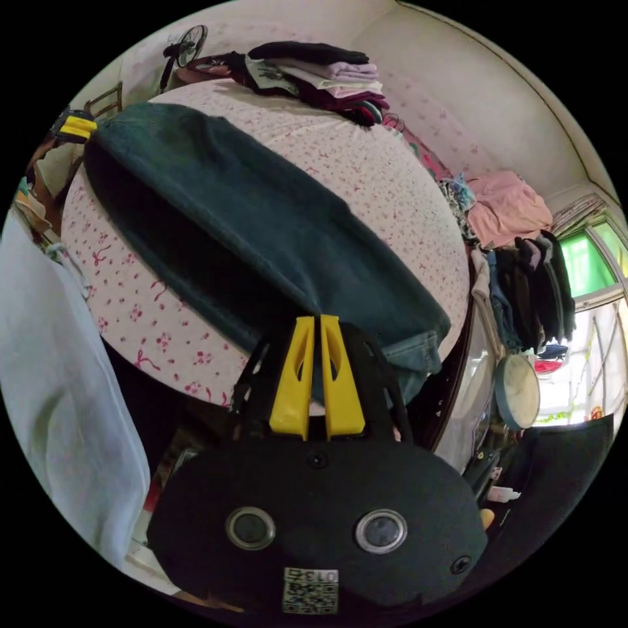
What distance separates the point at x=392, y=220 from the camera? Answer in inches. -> 17.3 inches
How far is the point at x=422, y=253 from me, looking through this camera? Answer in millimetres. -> 472 millimetres
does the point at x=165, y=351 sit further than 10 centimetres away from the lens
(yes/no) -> yes
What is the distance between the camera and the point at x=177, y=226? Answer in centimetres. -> 20.7 centimetres
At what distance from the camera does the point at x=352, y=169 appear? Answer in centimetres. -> 42.5 centimetres
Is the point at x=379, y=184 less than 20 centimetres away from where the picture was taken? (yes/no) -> no
